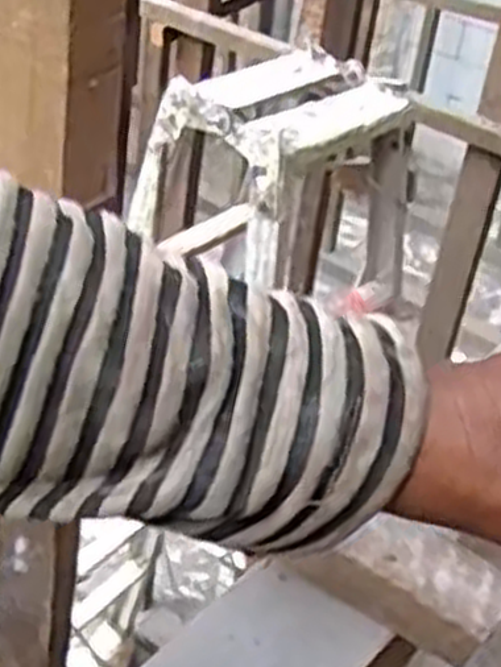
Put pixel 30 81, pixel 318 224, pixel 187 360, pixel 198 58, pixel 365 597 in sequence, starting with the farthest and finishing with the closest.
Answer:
1. pixel 198 58
2. pixel 318 224
3. pixel 365 597
4. pixel 30 81
5. pixel 187 360

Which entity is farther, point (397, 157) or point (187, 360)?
point (397, 157)

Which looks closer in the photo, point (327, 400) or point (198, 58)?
point (327, 400)

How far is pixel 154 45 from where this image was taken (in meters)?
1.94

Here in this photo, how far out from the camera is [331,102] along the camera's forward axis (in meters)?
1.33

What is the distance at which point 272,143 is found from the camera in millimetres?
1200

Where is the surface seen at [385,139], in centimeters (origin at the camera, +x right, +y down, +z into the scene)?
(18.1, -26.2, 135.3)

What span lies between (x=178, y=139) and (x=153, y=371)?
3.545ft

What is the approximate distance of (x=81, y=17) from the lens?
51.1 cm

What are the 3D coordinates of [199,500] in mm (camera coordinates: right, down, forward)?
(-12, 40, 248)

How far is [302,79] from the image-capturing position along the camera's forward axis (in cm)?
138.3

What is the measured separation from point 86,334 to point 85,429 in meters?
0.03

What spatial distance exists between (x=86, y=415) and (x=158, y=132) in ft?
3.59

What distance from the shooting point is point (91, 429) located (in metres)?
0.24

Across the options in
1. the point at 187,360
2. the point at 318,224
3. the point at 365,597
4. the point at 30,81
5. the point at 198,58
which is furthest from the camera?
the point at 198,58

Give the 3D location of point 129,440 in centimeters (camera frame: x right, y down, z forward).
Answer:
(-2.9, 2.6, 24.4)

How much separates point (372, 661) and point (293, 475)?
1.775ft

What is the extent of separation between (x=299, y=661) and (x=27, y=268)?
56.2 cm

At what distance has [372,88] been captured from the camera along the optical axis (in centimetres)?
136.7

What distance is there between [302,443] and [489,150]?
4.894 feet

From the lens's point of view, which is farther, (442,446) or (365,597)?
(365,597)

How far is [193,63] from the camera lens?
6.419ft

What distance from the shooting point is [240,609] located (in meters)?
0.78
